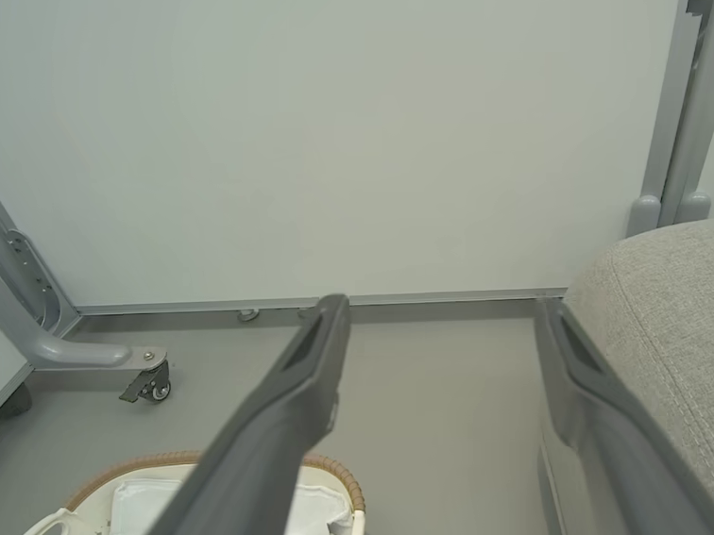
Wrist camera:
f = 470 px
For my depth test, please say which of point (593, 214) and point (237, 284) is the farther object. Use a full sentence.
Out of point (593, 214) and point (237, 284), the one further from the camera is point (237, 284).
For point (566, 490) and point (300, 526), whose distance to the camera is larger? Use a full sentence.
Between point (566, 490) and point (300, 526), the greater distance from the camera belongs to point (300, 526).
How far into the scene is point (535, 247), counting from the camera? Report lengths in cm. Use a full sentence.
The range from the camera to point (535, 247) is 65.9 cm.
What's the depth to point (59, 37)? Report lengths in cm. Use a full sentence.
Seen from the camera, point (59, 37) lies at a depth of 60.0 cm.
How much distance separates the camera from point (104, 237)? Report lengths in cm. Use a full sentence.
Point (104, 237) appears at a camera distance of 77.2 cm.
